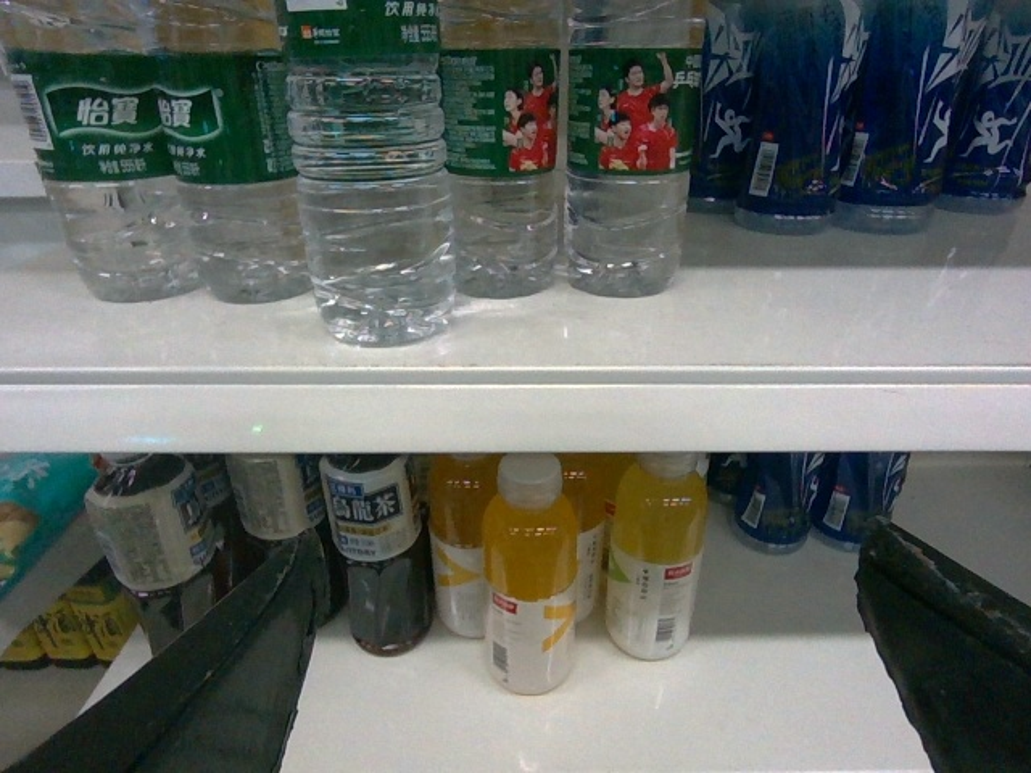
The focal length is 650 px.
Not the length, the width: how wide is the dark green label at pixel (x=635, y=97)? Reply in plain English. In reality, the dark green label at pixel (x=635, y=97) is 6.2 cm wide.
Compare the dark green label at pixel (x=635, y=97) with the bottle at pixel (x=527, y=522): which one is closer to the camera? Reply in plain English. Out of the dark green label at pixel (x=635, y=97) and the bottle at pixel (x=527, y=522), closest to the camera is the dark green label.
